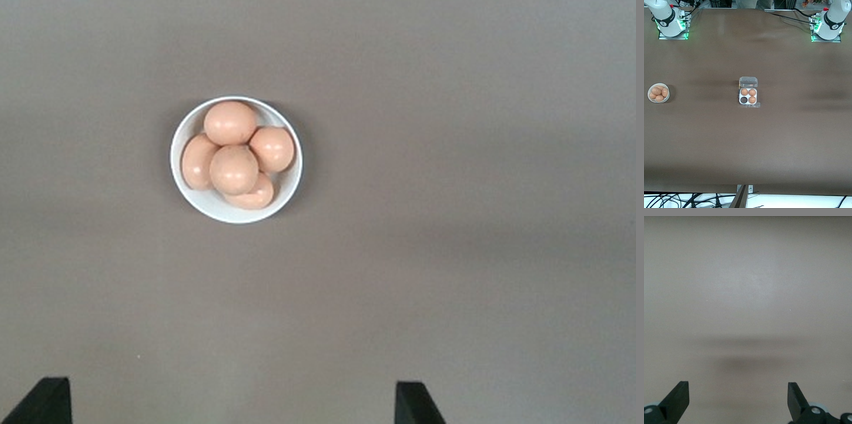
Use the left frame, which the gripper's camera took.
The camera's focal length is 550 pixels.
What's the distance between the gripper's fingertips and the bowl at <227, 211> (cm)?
36.9
